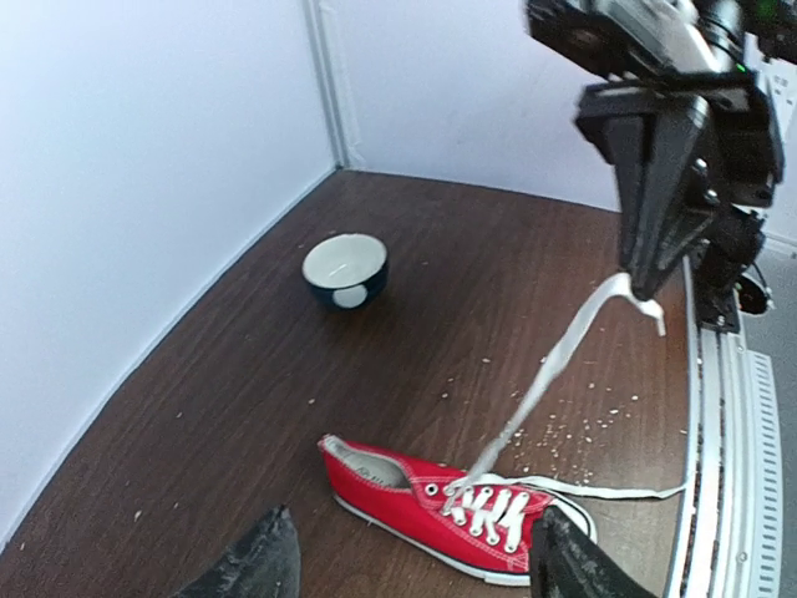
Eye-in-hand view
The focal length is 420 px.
**How wide must the gripper open to fit around the dark blue bowl?**
~11.0 centimeters

**Which is closer: the red sneaker, the dark blue bowl?**
The red sneaker

